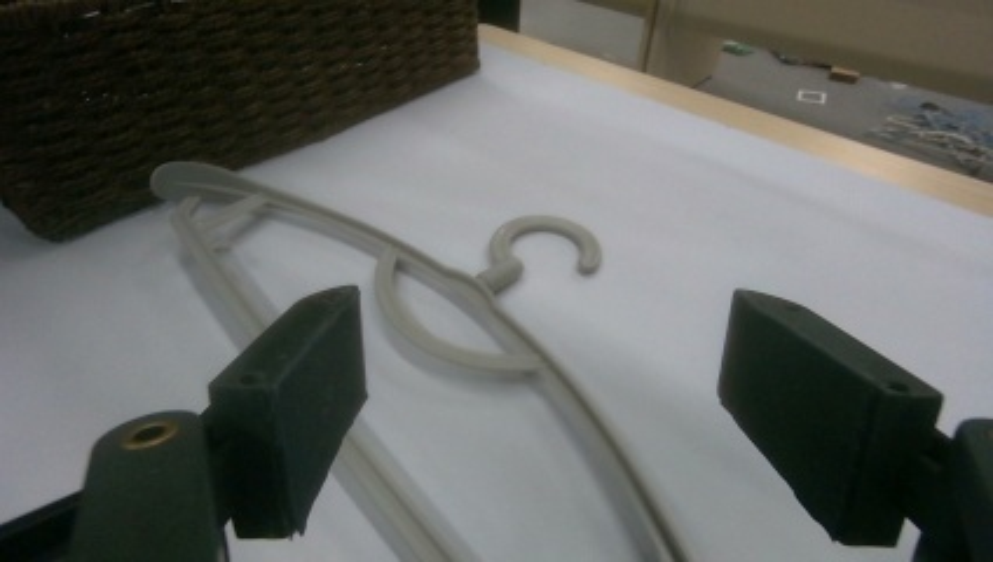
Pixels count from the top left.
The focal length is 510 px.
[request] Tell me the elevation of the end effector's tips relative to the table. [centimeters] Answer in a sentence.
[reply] To bring its tips level with the table, the hand must descend 11.4 centimetres.
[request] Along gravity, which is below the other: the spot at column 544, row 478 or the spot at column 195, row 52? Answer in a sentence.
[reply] Of the spot at column 544, row 478 and the spot at column 195, row 52, the spot at column 544, row 478 is lower.
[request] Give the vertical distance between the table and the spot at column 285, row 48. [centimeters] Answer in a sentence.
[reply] Measured up from the table, the spot at column 285, row 48 is at 7.1 centimetres.
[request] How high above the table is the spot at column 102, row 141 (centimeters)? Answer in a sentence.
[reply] The spot at column 102, row 141 is 5.0 centimetres above the table.
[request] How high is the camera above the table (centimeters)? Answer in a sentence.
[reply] The camera is 19.6 centimetres above the table.
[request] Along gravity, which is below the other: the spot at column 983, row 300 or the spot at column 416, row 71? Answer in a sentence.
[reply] Of the spot at column 983, row 300 and the spot at column 416, row 71, the spot at column 983, row 300 is lower.
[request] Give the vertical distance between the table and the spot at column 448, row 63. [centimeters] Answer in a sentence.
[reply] Relative to the table, the height of the spot at column 448, row 63 is 2.0 centimetres.
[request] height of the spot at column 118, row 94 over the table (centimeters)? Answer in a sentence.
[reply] The spot at column 118, row 94 is 7.2 centimetres above the table.
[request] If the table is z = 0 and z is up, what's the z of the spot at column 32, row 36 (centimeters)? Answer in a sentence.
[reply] Measured up from the table, the spot at column 32, row 36 is at 10.9 centimetres.
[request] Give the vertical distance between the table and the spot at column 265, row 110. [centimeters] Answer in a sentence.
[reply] Relative to the table, the height of the spot at column 265, row 110 is 3.6 centimetres.
